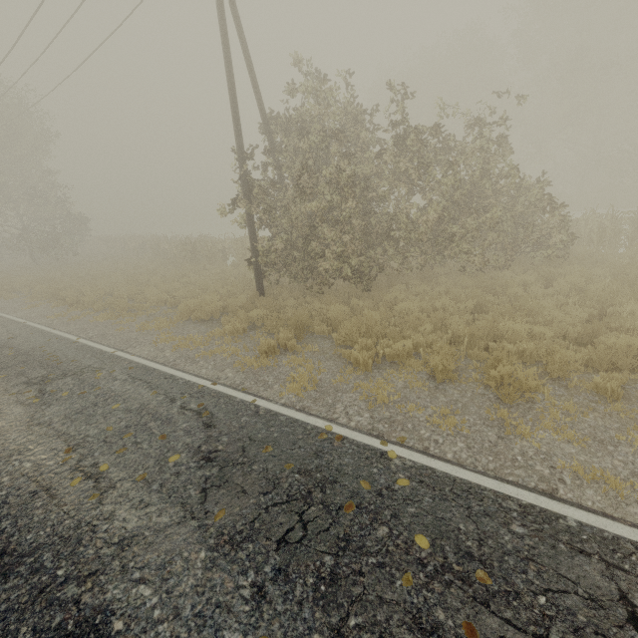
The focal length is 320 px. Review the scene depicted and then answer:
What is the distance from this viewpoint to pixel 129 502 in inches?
158

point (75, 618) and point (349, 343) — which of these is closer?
point (75, 618)

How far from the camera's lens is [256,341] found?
29.0 ft

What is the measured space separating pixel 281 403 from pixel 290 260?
7043mm

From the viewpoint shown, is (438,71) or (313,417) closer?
(313,417)

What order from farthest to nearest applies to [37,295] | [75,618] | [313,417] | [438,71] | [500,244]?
1. [438,71]
2. [37,295]
3. [500,244]
4. [313,417]
5. [75,618]

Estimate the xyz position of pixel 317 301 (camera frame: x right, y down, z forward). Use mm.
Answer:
(-50, -588, 10758)

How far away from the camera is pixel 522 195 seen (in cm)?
1126

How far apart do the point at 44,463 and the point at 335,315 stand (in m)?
6.54

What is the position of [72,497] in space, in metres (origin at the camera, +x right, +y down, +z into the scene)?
(-3.23, 2.34, 4.18)

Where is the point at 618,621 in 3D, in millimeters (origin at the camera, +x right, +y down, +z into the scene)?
(2377, 2401, 2531)

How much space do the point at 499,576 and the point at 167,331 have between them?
9.97 meters

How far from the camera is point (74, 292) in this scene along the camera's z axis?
16.3 metres

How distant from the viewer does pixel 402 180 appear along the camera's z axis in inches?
416

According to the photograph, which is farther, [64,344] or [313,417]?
[64,344]

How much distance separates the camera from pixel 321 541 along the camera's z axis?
3.33 meters

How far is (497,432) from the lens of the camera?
480cm

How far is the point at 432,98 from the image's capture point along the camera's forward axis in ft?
111

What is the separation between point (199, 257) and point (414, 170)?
16.1 meters

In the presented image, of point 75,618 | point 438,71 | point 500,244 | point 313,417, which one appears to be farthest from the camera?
point 438,71

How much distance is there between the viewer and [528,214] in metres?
12.0
